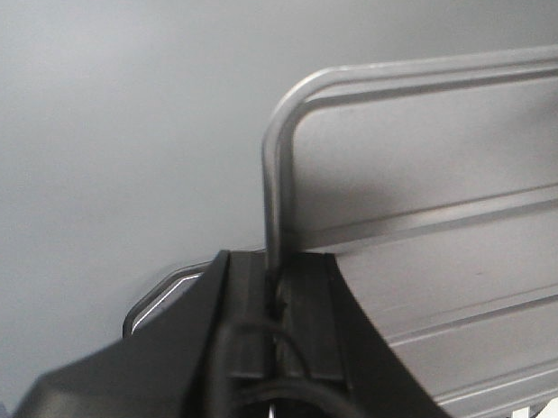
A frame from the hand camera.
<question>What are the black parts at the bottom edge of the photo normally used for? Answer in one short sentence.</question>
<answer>They are gripper jaws, used for gripping and holding things.</answer>
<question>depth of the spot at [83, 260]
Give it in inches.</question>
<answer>Depth: 37.5 inches.</answer>
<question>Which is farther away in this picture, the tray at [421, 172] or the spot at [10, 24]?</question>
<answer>The spot at [10, 24] lies farther out.</answer>
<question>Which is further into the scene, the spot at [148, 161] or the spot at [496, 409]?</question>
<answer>The spot at [148, 161], it's more distant.</answer>
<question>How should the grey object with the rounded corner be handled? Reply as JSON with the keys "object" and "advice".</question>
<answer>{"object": "grey object with a rounded corner", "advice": "Keep it level and move it slowly so that it does not tip or scrape the surface."}</answer>
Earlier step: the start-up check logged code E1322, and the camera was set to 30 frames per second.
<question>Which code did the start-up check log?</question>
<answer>Code E1322</answer>
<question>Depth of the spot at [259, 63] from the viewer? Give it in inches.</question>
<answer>It's about 37.7 inches away.</answer>
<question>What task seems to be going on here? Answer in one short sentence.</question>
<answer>The robot or hand-held gripper seems to be taking hold of the rim of a grey, tray-like object.</answer>
